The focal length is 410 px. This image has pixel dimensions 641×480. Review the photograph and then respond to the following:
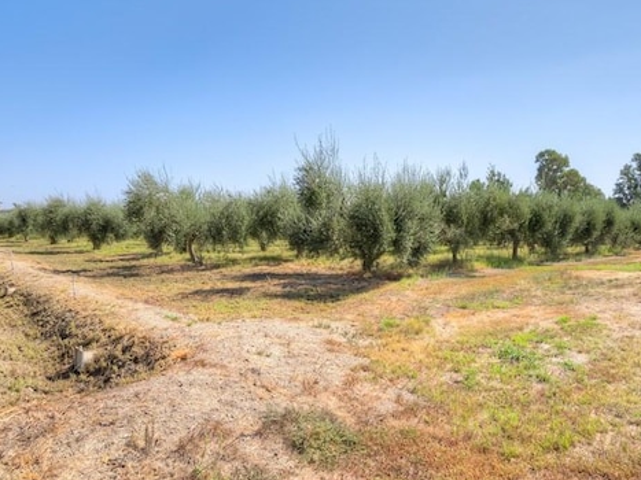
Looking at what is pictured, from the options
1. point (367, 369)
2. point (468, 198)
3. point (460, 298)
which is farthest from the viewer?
point (468, 198)

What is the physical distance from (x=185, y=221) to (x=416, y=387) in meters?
19.7

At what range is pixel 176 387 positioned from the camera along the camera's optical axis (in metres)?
6.30

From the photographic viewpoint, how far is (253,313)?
1163cm

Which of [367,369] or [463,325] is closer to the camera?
[367,369]

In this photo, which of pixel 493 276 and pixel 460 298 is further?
pixel 493 276

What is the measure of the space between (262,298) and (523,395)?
9.73 m

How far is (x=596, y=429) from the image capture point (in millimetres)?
4853

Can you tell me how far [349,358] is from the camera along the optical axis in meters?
7.80

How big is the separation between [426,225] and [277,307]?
28.3 feet

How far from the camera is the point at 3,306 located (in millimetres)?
14229

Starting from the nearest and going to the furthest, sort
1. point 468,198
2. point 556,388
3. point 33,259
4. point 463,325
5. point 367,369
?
point 556,388 → point 367,369 → point 463,325 → point 468,198 → point 33,259

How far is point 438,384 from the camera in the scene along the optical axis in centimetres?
644

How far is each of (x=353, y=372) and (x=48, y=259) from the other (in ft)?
100

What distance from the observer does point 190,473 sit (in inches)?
171

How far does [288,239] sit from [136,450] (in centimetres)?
1634

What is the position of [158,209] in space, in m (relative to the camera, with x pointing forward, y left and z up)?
(25.60, 9.88, 1.89)

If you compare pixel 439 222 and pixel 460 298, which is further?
pixel 439 222

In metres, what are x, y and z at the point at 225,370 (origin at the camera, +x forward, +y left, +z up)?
(6.96, 1.57, -2.21)

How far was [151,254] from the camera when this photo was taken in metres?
32.6

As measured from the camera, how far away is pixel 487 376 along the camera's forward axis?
6.68 meters

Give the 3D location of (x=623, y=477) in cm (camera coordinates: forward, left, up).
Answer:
(398, -309, -242)

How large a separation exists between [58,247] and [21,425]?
4418 centimetres
